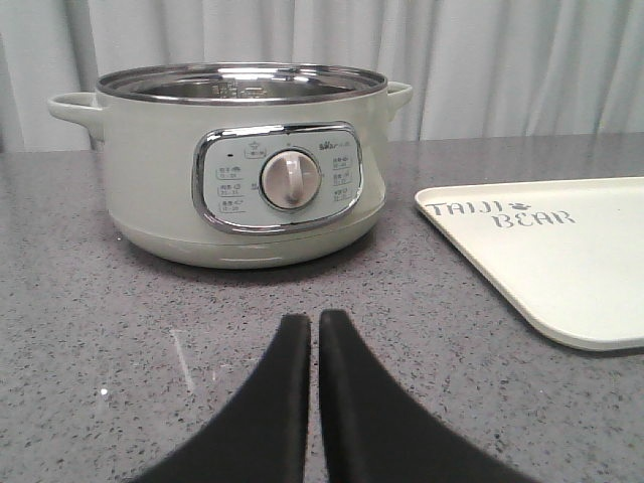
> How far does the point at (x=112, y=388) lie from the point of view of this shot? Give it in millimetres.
271
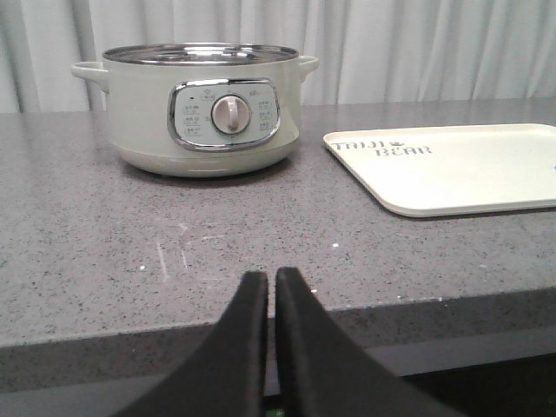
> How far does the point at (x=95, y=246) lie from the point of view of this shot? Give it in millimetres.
367
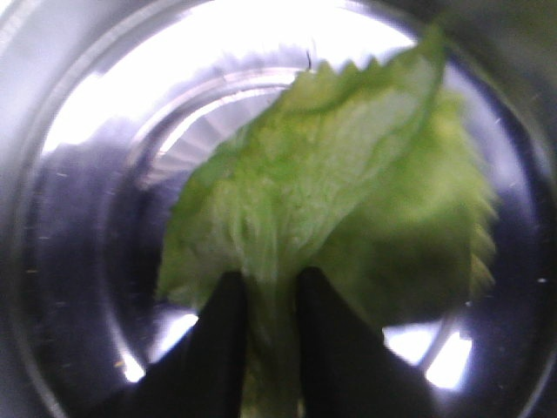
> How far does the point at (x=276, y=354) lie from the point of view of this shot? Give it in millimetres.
106
